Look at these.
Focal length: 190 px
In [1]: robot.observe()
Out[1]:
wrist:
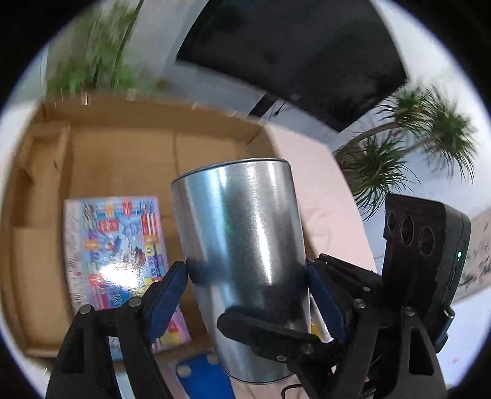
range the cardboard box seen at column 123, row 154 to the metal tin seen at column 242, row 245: 10 inches
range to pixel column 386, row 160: 38 inches
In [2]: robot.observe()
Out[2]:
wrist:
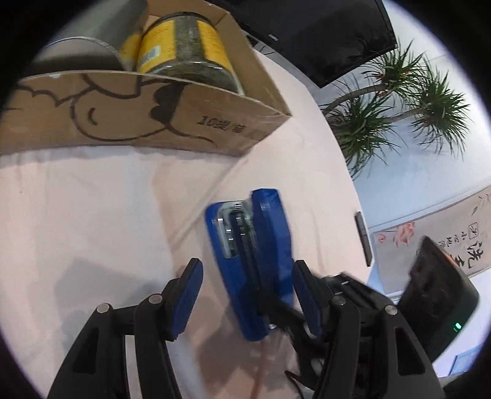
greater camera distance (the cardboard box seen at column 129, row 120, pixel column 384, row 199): pixel column 384, row 199
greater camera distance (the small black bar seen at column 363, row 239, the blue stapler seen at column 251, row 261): the small black bar
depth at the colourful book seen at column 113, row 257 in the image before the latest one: 6 inches
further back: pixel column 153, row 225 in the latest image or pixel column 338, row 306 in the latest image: pixel column 153, row 225 in the latest image
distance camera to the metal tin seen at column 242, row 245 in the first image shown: 3 inches
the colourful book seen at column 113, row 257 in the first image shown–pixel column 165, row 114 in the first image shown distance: 10 inches
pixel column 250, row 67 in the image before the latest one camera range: 22 inches
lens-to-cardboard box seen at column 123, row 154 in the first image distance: 9 inches
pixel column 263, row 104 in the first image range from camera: 36 inches
